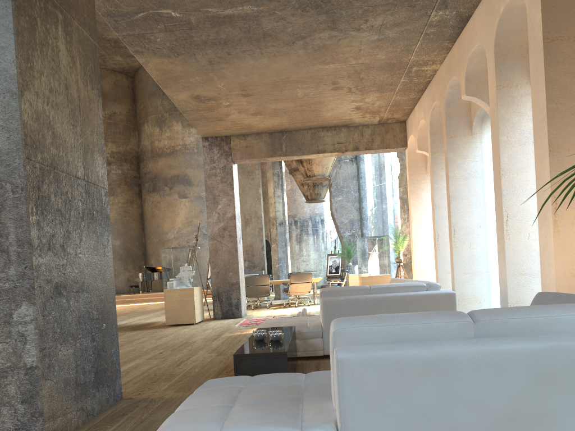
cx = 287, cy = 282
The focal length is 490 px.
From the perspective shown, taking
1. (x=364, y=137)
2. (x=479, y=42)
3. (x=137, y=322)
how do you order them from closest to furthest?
(x=479, y=42), (x=364, y=137), (x=137, y=322)

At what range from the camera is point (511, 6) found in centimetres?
500

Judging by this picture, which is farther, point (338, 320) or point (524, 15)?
point (524, 15)

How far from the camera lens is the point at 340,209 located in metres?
16.7

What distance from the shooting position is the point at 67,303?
3103mm

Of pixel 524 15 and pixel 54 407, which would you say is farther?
pixel 524 15

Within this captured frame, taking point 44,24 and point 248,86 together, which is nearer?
point 44,24

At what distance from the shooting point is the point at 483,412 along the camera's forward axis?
66.3 inches

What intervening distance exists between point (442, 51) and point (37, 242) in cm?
620

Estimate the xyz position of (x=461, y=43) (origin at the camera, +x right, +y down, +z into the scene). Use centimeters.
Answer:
(225, -309, 638)

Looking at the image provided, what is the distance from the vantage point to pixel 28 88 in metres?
2.81

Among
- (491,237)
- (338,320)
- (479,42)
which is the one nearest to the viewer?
(338,320)

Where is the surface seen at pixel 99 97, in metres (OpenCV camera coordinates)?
(-1.44, -1.41, 3.78)

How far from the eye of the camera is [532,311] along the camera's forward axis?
1.81 m

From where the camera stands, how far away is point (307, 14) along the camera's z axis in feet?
18.6

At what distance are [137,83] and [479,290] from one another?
22.8 metres

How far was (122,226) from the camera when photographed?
2488 centimetres

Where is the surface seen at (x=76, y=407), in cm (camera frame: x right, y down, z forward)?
(-134, 80, 314)

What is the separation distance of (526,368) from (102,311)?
9.52 feet

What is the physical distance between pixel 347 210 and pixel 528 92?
11.4 meters

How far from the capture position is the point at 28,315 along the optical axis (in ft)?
9.01

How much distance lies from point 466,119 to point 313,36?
267 cm

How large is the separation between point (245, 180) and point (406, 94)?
9516 millimetres
